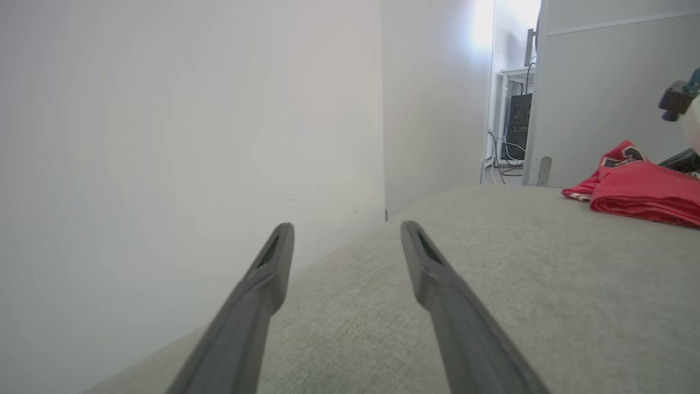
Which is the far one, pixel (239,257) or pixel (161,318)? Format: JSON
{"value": "pixel (239,257)"}
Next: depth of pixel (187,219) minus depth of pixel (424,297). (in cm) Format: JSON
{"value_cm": 20.5}
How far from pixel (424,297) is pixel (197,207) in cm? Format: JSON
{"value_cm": 28.1}
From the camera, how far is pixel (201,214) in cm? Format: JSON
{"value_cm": 29.5}
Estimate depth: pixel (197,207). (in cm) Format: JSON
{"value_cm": 29.1}
